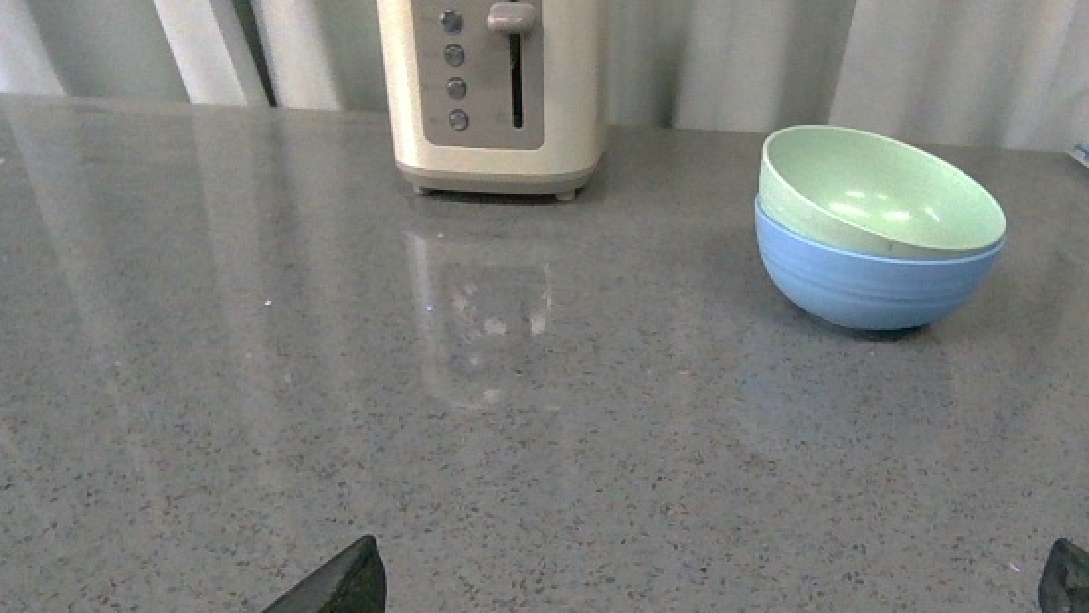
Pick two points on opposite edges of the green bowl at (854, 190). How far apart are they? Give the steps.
Physical size: about 13.3 cm
Edges: (762, 167), (1004, 227)
Apparent size = sqrt((1004 - 762)^2 + (227 - 167)^2) = 249 px
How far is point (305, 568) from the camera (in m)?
0.266
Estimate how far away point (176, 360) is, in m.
0.377
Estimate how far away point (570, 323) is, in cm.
42.6
